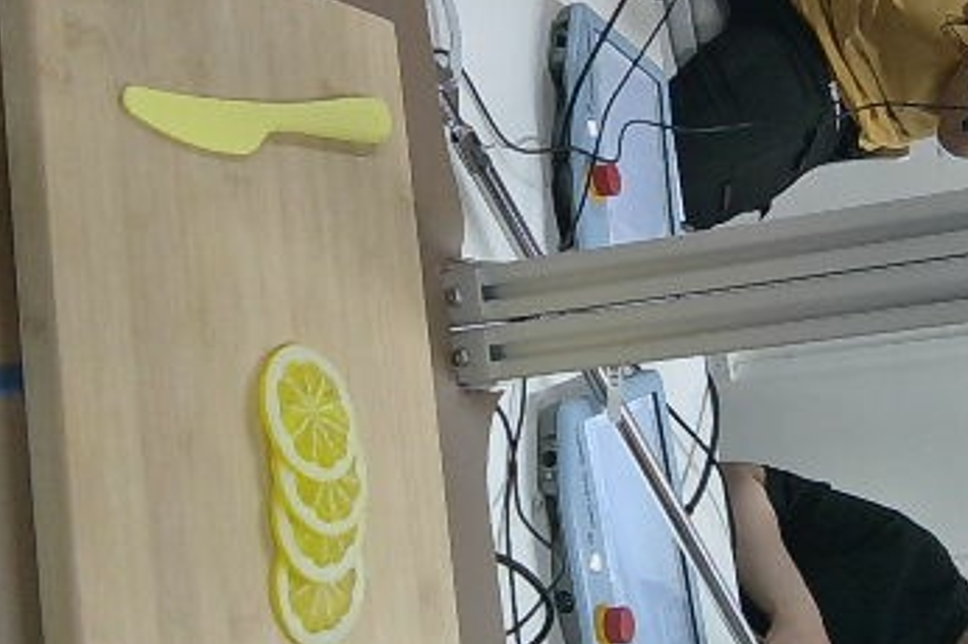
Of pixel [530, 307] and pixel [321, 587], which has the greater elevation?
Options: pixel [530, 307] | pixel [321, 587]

pixel [530, 307]

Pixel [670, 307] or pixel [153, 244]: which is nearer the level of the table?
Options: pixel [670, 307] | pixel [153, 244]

pixel [153, 244]

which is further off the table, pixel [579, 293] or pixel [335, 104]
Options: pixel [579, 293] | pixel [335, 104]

pixel [579, 293]

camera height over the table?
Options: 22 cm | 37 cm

37 cm

